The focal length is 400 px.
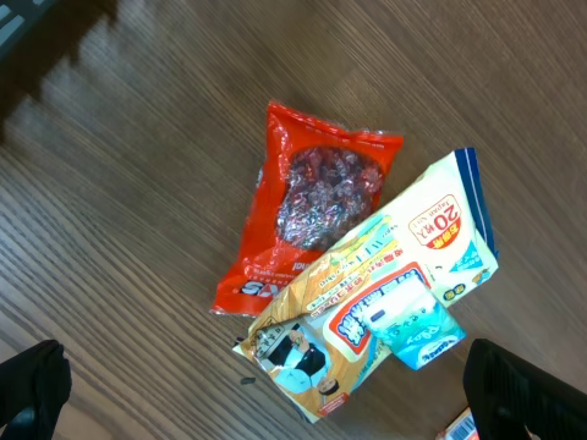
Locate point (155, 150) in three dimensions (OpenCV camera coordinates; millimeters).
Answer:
(-100, -50, 280)

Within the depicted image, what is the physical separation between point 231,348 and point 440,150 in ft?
0.781

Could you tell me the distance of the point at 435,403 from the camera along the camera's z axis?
0.384 meters

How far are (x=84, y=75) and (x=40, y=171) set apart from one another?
0.241 ft

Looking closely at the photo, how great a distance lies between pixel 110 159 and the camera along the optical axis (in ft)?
0.898

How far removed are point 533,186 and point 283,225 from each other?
0.241 m

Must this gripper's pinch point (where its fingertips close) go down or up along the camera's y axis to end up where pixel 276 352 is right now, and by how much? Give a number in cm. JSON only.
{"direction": "down", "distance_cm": 5.8}

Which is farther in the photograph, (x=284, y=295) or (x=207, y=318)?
(x=207, y=318)

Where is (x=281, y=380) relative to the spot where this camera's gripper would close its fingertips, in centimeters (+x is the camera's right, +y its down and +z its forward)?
(-0.1, 8.0, 18.6)

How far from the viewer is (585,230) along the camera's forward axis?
38.9 centimetres

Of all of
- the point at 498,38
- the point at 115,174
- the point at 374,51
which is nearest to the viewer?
the point at 115,174

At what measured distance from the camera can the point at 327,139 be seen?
0.273 meters

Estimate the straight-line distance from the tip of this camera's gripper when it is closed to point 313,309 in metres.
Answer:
0.196

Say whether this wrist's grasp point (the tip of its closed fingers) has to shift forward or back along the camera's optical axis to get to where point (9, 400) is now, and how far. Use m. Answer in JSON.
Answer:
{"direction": "back", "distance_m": 0.024}

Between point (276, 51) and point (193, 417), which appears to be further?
point (193, 417)

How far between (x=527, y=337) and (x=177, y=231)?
346 mm

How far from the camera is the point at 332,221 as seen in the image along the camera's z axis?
11.19 inches

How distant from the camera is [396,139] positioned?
0.977 ft

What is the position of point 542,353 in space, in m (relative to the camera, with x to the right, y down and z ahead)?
(0.244, 0.132, 0.404)

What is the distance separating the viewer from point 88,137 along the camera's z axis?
0.268 meters

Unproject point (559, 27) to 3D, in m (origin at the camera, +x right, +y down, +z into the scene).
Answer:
(0.221, -0.161, 0.343)

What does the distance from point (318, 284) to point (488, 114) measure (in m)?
0.206

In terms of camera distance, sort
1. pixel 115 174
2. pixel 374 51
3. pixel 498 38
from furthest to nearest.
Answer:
1. pixel 498 38
2. pixel 374 51
3. pixel 115 174

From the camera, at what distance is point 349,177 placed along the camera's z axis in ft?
0.931

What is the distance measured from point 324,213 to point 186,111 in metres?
0.123

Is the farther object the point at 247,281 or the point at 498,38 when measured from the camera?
the point at 498,38

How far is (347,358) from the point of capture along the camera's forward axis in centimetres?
30.8
